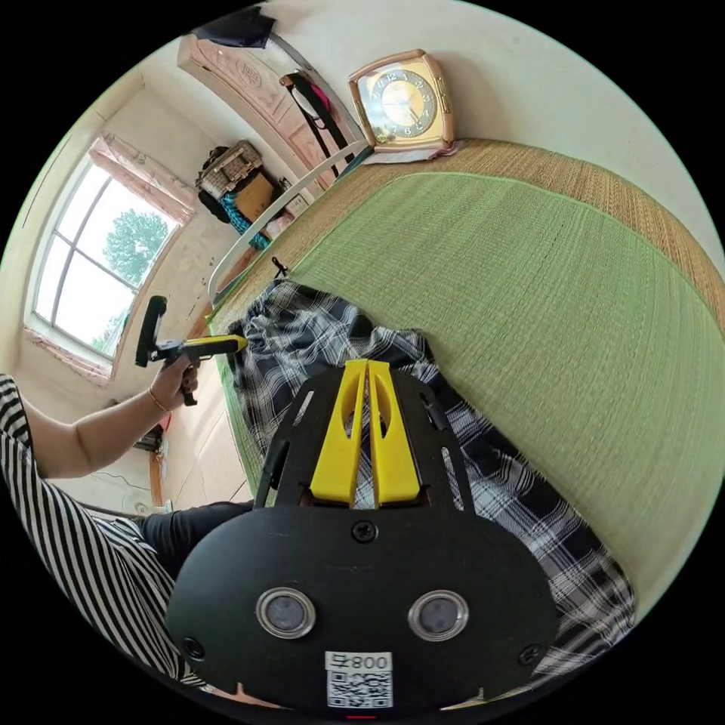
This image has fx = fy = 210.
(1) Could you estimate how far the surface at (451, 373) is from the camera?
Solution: 21.1 cm.
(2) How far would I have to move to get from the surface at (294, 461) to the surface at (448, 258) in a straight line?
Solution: 30.1 cm.
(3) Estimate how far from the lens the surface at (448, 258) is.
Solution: 26.1 cm.
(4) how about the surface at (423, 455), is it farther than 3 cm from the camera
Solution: Yes.
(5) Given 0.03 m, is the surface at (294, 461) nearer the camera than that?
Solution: No.
